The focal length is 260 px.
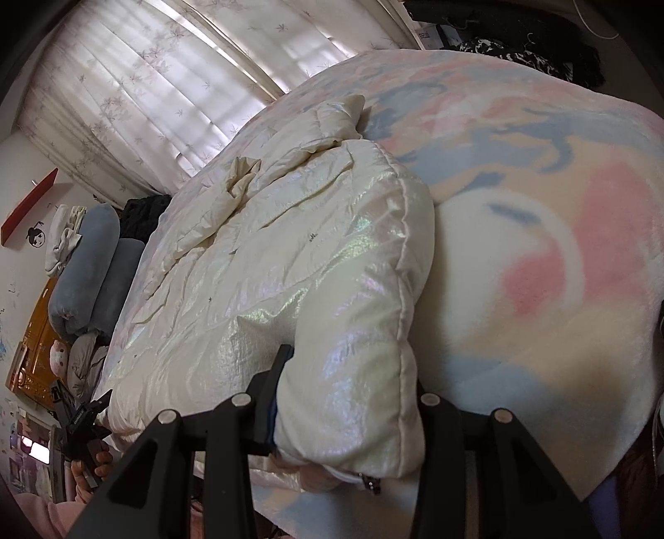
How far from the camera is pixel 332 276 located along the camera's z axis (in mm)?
107

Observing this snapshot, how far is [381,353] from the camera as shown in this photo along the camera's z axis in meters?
0.07

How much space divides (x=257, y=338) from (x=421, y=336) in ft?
0.27

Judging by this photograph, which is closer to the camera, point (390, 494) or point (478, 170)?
point (390, 494)

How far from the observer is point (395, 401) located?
6.6 cm

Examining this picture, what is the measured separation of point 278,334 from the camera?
0.12 meters

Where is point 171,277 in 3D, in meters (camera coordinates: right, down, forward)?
(-0.287, -0.016, 0.388)

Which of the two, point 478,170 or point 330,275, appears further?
point 478,170

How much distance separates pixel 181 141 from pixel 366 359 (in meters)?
1.79

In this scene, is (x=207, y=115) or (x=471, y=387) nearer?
(x=471, y=387)

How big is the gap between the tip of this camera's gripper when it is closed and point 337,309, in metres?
0.05

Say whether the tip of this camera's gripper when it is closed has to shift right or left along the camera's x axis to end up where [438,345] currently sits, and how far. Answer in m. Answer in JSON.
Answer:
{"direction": "right", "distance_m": 0.047}

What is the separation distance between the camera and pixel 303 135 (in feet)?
0.97

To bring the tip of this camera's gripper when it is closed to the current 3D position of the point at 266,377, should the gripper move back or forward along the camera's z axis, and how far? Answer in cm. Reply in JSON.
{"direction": "back", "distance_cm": 3.7}

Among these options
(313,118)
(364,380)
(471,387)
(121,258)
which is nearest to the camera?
(364,380)

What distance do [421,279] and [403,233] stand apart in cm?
2.3

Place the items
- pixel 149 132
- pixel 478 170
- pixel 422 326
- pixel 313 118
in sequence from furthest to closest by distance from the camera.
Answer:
pixel 149 132 → pixel 313 118 → pixel 478 170 → pixel 422 326

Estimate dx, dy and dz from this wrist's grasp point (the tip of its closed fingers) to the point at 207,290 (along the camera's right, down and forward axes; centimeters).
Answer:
(-14.4, -3.1, 13.7)

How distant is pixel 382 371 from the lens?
0.235 ft

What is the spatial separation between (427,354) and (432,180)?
0.452 feet

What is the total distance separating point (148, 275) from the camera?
468 millimetres

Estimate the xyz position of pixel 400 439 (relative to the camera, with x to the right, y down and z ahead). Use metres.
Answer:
(0.018, 0.042, 0.058)

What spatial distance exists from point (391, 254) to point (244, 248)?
0.20 metres

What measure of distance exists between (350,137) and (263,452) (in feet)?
1.04

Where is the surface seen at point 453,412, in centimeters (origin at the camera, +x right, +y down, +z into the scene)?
(3.9, 4.1, 6.8)

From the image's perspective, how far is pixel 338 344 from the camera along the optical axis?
0.265ft

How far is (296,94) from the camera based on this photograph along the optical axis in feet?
2.86
